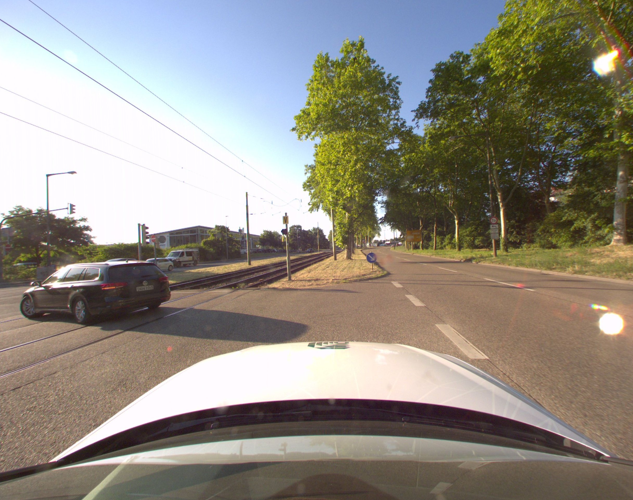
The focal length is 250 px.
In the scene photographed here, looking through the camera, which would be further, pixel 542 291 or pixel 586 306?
pixel 542 291

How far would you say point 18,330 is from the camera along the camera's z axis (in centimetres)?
597

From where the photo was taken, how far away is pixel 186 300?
8.61 meters

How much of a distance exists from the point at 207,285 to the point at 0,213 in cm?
2899

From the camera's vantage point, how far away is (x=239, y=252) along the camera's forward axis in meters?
66.0

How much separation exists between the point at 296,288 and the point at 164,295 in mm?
4359

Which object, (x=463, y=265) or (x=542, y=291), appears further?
(x=463, y=265)

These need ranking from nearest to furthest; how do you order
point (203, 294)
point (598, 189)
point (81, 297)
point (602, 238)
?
point (81, 297) < point (203, 294) < point (598, 189) < point (602, 238)

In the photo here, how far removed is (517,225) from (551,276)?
87.0 ft

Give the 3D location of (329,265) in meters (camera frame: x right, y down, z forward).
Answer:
(0.99, 1.20, 19.34)

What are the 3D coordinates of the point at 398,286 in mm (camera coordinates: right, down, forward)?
(3049, 1330, 9265)

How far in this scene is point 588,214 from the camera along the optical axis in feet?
59.5

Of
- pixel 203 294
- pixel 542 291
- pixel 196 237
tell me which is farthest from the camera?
pixel 196 237

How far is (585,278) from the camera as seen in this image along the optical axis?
969 cm

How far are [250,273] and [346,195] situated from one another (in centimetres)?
1017

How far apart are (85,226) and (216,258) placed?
29.3 metres

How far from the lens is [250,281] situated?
47.4 ft

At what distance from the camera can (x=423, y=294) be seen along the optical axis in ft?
24.9

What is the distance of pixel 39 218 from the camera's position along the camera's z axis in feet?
84.4

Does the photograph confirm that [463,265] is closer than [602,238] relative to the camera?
Yes

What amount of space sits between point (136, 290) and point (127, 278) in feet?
1.07

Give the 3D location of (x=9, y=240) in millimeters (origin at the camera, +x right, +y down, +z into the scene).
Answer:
(-28764, -909, 24659)

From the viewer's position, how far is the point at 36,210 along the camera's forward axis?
995 inches
